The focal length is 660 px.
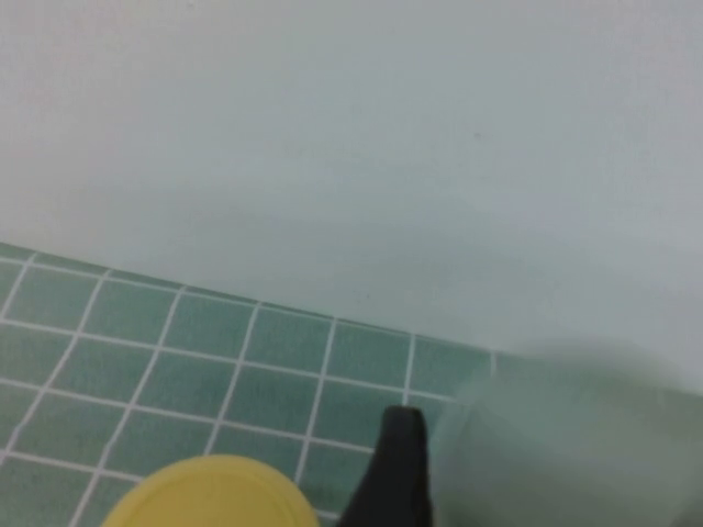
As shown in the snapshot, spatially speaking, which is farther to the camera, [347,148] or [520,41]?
[347,148]

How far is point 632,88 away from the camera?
0.23m

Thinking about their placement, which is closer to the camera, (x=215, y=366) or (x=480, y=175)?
(x=480, y=175)

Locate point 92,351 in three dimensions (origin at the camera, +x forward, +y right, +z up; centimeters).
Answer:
(36.8, -13.8, -4.4)

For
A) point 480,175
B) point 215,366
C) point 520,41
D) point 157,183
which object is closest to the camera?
point 520,41

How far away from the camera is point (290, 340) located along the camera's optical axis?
1.227 ft

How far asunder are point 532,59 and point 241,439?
0.730 feet

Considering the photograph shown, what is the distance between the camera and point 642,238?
0.27m

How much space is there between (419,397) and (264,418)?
0.08m

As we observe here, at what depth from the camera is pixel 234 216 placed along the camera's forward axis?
0.32 m

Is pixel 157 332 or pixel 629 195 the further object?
pixel 157 332

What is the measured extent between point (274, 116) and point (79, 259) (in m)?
0.19

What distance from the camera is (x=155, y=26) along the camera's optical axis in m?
0.26

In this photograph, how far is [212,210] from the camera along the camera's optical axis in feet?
1.04

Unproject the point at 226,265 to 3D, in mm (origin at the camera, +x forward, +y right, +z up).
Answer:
(346, -60, 4)

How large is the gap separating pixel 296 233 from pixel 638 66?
159 millimetres

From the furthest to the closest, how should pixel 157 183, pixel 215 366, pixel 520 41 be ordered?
pixel 215 366, pixel 157 183, pixel 520 41

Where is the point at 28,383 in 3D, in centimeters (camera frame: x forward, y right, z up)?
(35.4, -16.6, -5.9)

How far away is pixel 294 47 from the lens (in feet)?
0.81

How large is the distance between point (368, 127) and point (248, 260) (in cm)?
10.8

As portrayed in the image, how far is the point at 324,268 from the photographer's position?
1.064 feet

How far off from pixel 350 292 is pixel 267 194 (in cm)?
6.9

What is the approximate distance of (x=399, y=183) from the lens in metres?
0.28
